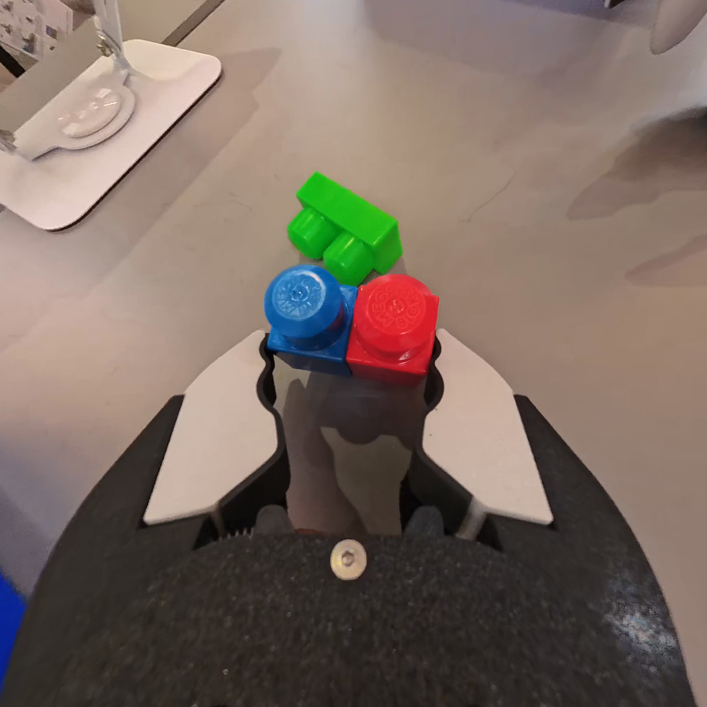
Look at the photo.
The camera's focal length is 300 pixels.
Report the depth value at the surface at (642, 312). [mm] 149
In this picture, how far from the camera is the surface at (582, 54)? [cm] 21.6
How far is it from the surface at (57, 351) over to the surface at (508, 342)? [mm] 285
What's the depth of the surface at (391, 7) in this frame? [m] 0.275
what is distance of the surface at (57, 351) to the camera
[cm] 20.1
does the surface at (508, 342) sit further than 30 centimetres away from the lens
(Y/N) N
